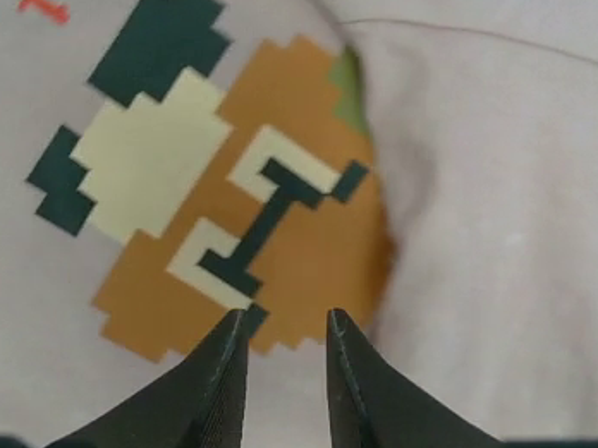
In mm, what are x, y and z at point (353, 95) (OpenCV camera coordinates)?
(16, -39, 206)

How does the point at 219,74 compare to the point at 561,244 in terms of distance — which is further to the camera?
the point at 561,244

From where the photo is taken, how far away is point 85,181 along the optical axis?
0.20 metres

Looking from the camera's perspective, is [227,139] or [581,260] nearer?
[227,139]

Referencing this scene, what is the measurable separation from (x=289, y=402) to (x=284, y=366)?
1.3 centimetres

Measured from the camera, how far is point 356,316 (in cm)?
22.1

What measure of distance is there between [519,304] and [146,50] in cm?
14.5

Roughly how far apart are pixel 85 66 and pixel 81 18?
0.044 feet

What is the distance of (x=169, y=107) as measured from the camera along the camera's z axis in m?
0.20

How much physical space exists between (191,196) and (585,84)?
5.08 inches

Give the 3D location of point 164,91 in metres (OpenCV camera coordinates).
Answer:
(-0.040, -0.039, 0.199)

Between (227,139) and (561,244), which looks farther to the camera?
(561,244)

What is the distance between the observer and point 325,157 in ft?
0.69

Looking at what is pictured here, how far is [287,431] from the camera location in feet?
0.74

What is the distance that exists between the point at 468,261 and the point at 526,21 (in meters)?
0.08

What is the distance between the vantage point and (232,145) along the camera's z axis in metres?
0.20

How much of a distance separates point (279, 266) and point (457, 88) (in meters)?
0.08

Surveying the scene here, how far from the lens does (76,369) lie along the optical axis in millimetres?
212

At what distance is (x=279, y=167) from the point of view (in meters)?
0.21

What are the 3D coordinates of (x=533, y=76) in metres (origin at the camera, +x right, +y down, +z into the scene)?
(0.073, -0.046, 0.213)

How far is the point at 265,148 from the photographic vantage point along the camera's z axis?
20.6 cm
